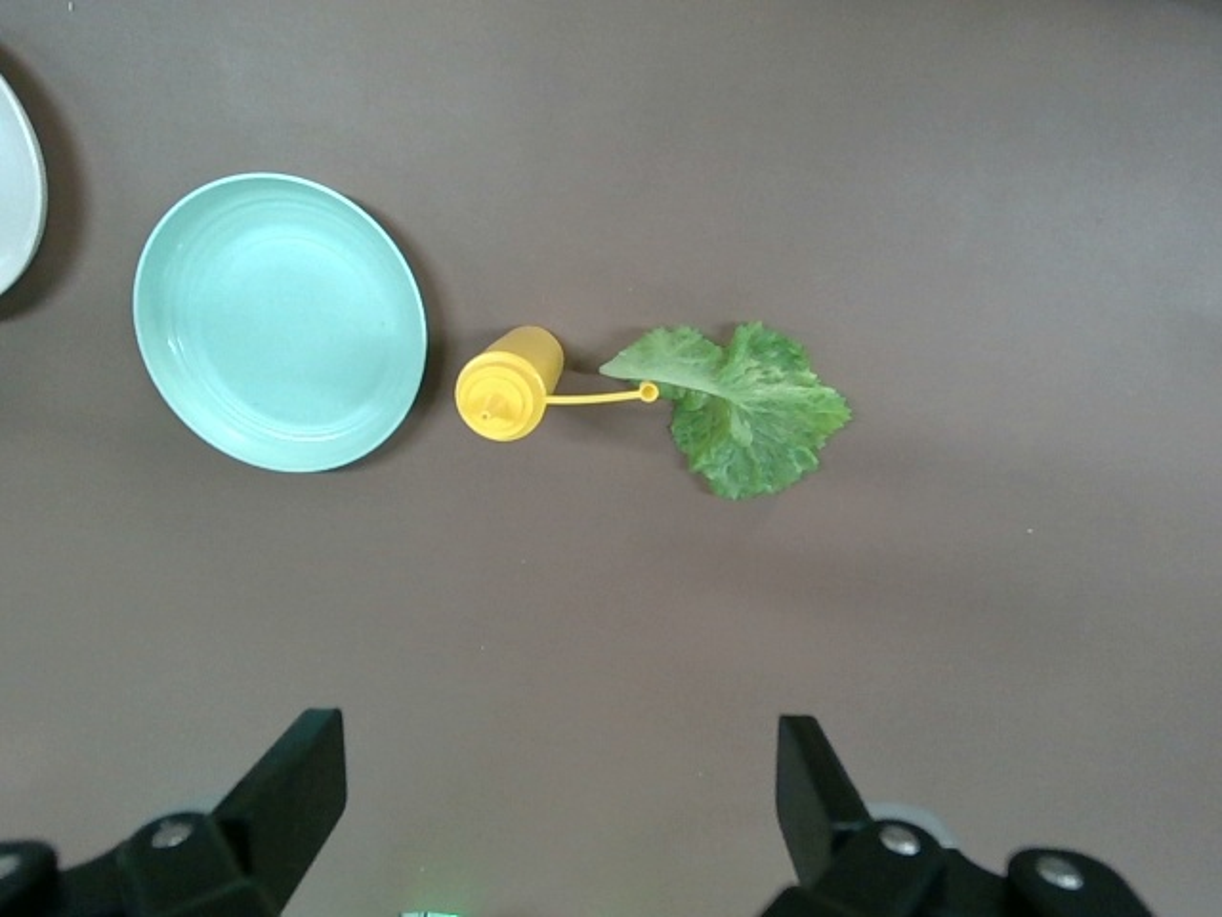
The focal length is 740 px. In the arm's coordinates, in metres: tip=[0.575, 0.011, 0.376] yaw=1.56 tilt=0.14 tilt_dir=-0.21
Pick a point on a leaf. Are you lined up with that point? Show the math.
Leaf: pixel (745, 405)
Spot straight below the gripper: (609, 411)
Gap right in the image ~ 0.094 m
Gap up in the image ~ 0.008 m
Image right, in the arm's axes = (cos(yaw), sin(yaw)) = (cos(1.56), sin(1.56)) = (0.011, 1.000)
Image up, in the arm's axes = (-sin(yaw), cos(yaw)) = (-1.000, 0.011)
Move = gap right * image right + gap up * image up = 0.094 * (0.011, 1.000) + 0.008 * (-1.000, 0.011) = (-0.007, 0.094) m
New position = tip + move = (0.575, 0.011) + (-0.007, 0.094) = (0.568, 0.105) m
Length of the move = sqrt((-0.007)**2 + 0.094**2) = 0.094 m
Lined up (within 0.02 m)? 0.094 >= 0.02, so no
